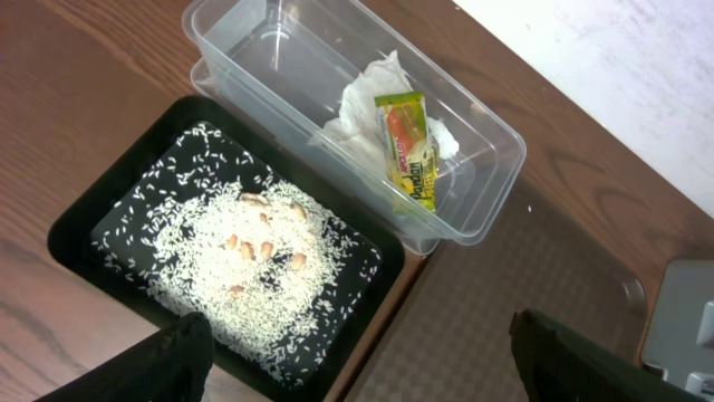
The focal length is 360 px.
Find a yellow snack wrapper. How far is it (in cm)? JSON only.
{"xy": [413, 150], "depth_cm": 39.6}
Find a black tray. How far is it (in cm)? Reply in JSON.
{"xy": [90, 216], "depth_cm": 32.8}
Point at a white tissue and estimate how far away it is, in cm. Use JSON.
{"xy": [353, 130], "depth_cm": 40.4}
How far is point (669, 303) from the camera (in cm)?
49.1
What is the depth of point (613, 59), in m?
0.46
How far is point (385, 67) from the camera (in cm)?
37.9
